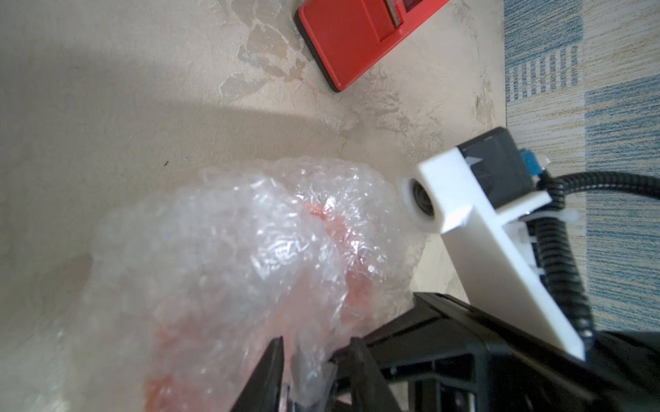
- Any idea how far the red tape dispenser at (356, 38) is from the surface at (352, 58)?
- They're about 1.2 centimetres apart.
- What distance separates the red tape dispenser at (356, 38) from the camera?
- Roughly 15.4 centimetres.
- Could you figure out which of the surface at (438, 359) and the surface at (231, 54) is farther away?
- The surface at (231, 54) sits farther back.
